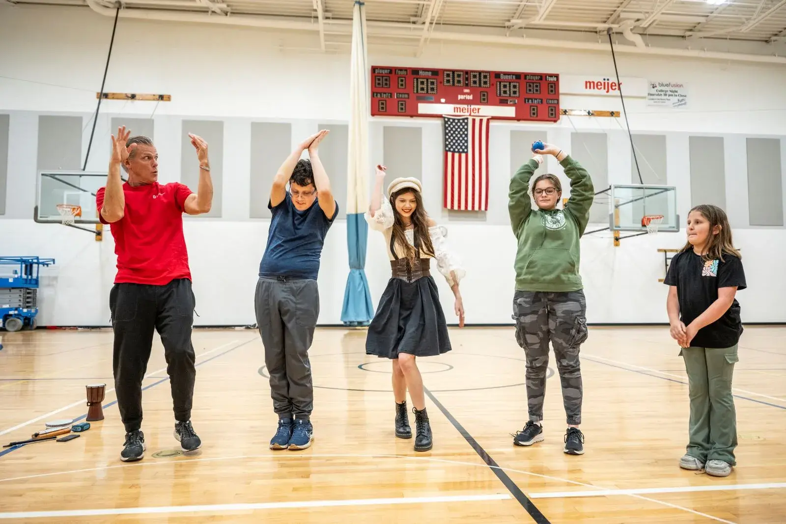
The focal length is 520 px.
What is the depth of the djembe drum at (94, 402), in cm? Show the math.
Opposite edges: (95, 384), (96, 421)
True span: about 22.0 cm
Span in pixels = sqrt((96 - 95)^2 + (421 - 384)^2) = 37 px
Depth = focal length * true span / span in pixels = 520 * 22.0 / 37 = 309.2 cm
